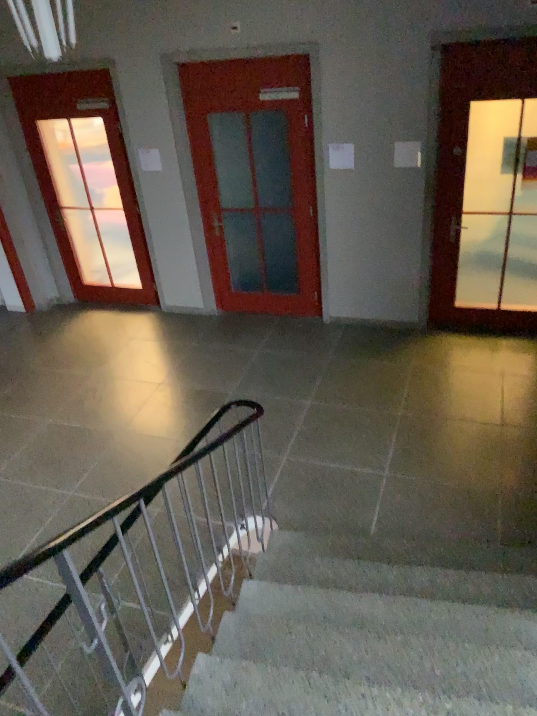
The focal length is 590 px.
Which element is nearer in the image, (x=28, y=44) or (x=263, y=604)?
(x=263, y=604)

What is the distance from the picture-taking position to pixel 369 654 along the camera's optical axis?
2.37 m

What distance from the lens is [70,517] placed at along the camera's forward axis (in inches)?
156

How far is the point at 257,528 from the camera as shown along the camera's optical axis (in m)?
2.96

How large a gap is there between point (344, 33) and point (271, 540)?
374cm

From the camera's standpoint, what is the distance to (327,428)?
4.56m

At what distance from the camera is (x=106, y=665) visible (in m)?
1.92

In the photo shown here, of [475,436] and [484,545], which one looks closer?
[484,545]

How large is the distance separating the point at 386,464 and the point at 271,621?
70.2 inches

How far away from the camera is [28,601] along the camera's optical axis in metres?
3.37

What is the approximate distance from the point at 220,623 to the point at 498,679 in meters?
1.12

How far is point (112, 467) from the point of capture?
4.35 m

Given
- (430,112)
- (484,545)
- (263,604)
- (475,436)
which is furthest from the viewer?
(430,112)

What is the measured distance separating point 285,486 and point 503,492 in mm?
1408

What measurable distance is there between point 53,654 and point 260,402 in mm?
2370

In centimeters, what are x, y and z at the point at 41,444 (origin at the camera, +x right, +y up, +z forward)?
(-178, -75, 469)

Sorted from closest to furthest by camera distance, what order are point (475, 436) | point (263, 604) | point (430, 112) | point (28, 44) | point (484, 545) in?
1. point (263, 604)
2. point (28, 44)
3. point (484, 545)
4. point (475, 436)
5. point (430, 112)

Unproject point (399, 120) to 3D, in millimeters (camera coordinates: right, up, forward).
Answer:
(1053, 1824, 4715)

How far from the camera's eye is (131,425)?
480 cm

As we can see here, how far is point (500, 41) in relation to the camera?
13.8ft

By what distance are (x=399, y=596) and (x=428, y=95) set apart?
3629mm

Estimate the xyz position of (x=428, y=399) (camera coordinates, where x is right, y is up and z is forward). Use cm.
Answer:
(128, -40, 475)
